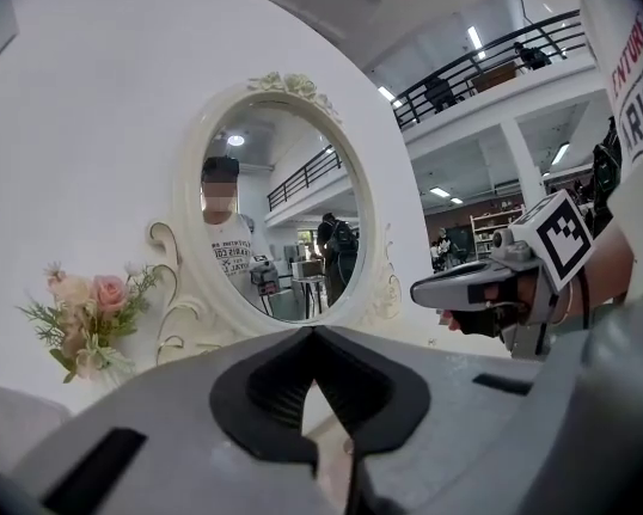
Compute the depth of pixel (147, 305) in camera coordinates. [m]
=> 0.199m or so.
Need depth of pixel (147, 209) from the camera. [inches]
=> Pixel (147, 209) sits about 7.9in away.
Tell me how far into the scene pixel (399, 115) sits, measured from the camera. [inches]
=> Maybe 119.1in.
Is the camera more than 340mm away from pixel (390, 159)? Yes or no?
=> yes
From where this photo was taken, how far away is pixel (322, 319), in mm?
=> Pixel (322, 319) sits about 417mm away.
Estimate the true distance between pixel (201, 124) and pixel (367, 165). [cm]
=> The distance is about 50.2cm.
